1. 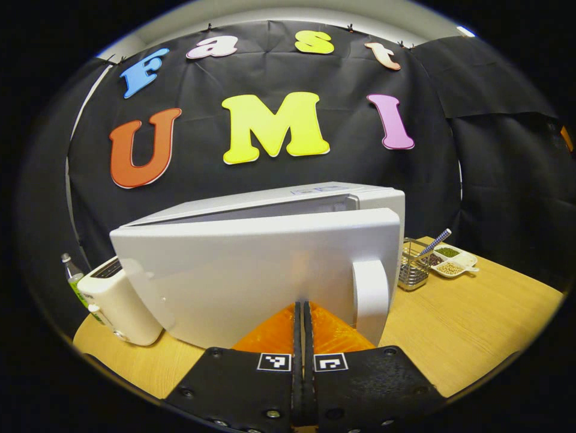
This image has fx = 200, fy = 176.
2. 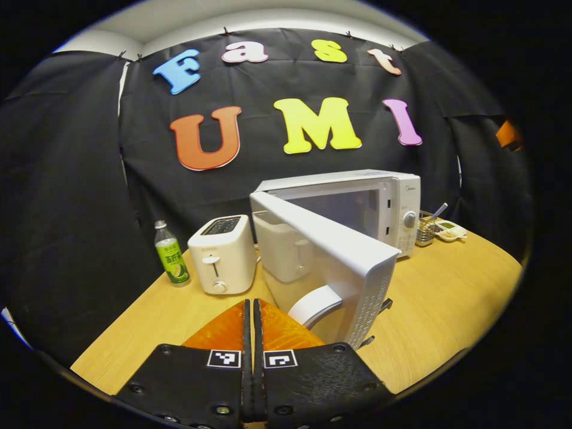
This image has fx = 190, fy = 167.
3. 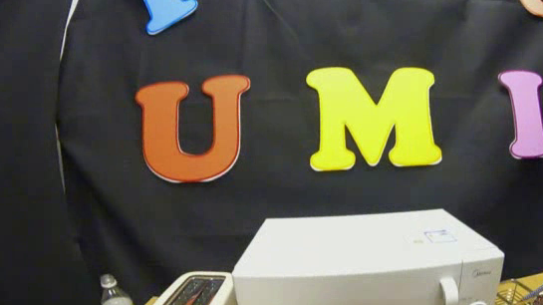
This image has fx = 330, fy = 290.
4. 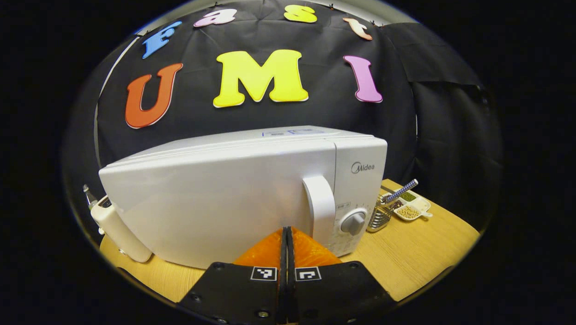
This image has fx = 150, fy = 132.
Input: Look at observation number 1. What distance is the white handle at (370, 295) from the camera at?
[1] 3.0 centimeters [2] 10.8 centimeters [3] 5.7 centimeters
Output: 2
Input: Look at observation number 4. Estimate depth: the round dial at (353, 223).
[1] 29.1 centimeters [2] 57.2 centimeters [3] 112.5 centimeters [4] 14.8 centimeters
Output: 4
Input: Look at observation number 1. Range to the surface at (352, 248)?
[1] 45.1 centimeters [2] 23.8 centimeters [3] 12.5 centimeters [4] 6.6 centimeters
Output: 3
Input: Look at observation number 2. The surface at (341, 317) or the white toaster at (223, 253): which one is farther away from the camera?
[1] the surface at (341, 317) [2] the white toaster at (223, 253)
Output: 2
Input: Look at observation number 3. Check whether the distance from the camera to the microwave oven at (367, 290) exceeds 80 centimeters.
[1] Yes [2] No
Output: 2
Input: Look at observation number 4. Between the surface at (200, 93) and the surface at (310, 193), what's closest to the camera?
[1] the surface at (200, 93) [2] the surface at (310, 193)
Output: 2
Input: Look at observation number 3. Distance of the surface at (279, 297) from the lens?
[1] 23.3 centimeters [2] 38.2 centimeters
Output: 2
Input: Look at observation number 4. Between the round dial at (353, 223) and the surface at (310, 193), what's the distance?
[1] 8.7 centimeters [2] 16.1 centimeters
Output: 1
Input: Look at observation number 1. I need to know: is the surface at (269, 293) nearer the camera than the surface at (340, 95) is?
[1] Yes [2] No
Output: 1
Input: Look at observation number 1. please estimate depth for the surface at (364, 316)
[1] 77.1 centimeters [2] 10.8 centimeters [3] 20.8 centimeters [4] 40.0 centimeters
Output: 2
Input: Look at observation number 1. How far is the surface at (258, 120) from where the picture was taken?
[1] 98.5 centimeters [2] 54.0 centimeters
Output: 2
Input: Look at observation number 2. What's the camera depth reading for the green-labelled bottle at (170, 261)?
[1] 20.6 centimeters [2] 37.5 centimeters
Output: 2
